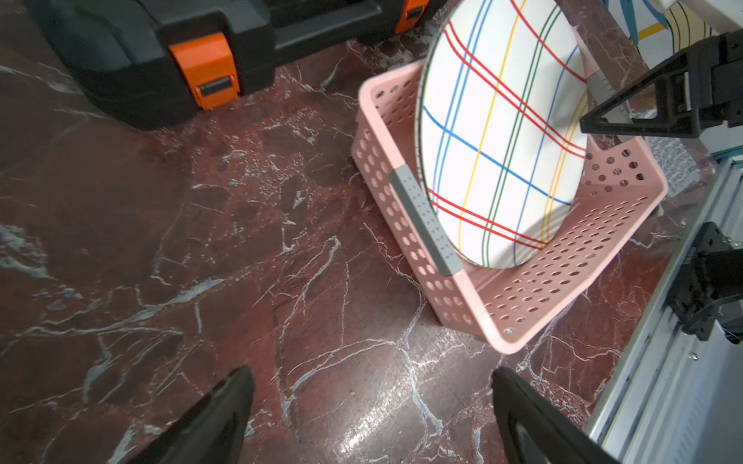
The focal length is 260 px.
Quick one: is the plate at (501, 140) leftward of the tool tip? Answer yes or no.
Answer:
No.
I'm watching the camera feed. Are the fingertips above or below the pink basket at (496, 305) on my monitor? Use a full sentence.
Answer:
In the camera image, the fingertips are below the pink basket at (496, 305).
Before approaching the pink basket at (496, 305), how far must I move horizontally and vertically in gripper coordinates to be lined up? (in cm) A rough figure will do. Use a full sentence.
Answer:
Move the gripper 11 centimeters to the right and 7 centimeters down.
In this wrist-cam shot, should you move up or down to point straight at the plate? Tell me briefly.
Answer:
I'd say up.
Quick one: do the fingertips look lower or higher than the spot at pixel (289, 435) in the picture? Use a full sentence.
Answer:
The fingertips are higher in the picture.
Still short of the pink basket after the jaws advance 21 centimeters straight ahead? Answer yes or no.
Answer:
No.
